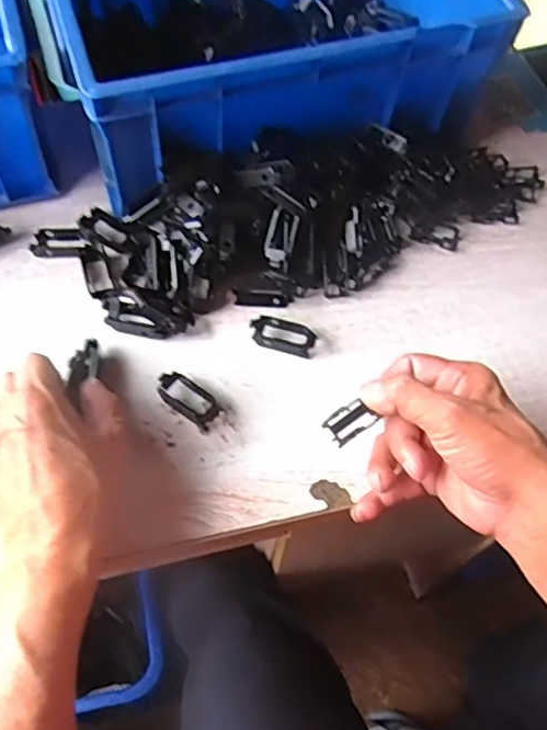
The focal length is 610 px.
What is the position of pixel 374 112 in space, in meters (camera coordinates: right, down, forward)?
(0.080, -0.202, 0.521)

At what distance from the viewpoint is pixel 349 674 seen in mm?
1051

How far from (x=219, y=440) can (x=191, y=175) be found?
202 millimetres

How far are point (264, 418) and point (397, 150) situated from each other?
0.25 meters

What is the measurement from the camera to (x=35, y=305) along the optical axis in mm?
475

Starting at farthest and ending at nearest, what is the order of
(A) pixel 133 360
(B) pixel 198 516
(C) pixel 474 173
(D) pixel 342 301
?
(C) pixel 474 173, (D) pixel 342 301, (A) pixel 133 360, (B) pixel 198 516

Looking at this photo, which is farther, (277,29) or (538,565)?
(277,29)

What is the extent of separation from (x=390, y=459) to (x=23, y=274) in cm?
32.3

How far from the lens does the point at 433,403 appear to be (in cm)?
35.2

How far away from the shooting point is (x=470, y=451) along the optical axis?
0.34 metres

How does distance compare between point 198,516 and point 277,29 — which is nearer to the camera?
point 198,516

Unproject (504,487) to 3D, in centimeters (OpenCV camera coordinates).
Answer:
(12.5, 6.8, 34.0)

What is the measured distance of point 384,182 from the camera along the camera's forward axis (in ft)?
1.74

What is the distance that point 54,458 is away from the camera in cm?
33.4

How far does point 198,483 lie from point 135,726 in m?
0.73

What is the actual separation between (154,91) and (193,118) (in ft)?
0.13

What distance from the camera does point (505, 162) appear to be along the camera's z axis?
1.901 feet

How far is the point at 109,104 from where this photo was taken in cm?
43.1

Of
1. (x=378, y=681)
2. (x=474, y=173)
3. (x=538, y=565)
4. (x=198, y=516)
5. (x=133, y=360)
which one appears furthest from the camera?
(x=378, y=681)

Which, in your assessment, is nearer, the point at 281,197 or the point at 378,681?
the point at 281,197

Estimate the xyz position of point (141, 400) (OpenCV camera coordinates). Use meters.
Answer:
(-0.097, 0.027, 0.439)

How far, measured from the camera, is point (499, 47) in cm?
52.3

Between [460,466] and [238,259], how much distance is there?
0.24 meters
